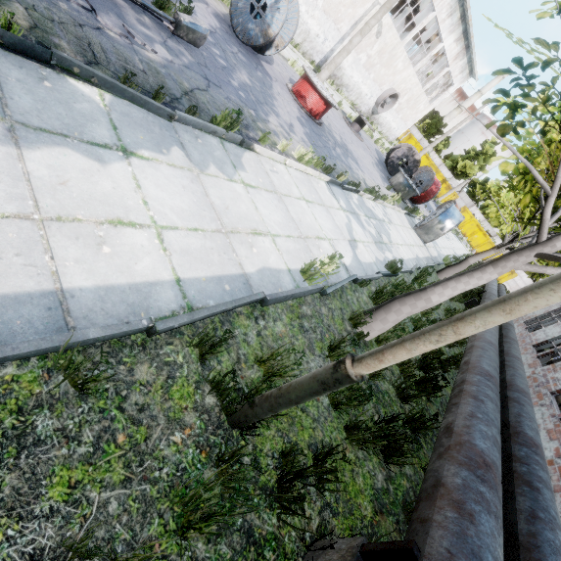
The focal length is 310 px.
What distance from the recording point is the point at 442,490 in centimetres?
247

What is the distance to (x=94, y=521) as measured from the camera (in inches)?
69.7

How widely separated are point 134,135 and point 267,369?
10.3ft

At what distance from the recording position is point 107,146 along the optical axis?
326 centimetres

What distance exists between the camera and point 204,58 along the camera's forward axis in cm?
675

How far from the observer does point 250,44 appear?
387 inches

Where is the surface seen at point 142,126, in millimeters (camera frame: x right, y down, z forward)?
(-1749, -1951, 3876)

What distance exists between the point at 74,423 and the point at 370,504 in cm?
305

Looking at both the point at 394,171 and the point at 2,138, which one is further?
the point at 394,171

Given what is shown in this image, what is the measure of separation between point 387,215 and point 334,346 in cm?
960

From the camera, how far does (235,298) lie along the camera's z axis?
3.52 metres

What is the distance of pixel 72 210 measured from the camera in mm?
2601

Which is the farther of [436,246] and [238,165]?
[436,246]

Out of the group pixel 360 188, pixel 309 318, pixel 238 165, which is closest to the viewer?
pixel 309 318

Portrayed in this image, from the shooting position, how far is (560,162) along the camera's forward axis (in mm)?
3703

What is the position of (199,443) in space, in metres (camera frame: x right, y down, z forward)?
(-0.61, 1.22, 2.41)

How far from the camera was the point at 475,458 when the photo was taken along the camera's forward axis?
2.82 metres

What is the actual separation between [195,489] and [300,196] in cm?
554

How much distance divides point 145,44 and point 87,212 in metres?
4.01

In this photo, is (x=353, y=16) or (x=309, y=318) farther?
(x=353, y=16)

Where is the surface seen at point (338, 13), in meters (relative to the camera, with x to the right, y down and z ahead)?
(3.47, -16.08, 18.22)

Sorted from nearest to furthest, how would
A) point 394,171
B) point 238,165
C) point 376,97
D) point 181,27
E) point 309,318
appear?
1. point 309,318
2. point 238,165
3. point 181,27
4. point 394,171
5. point 376,97

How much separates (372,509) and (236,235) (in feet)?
11.4
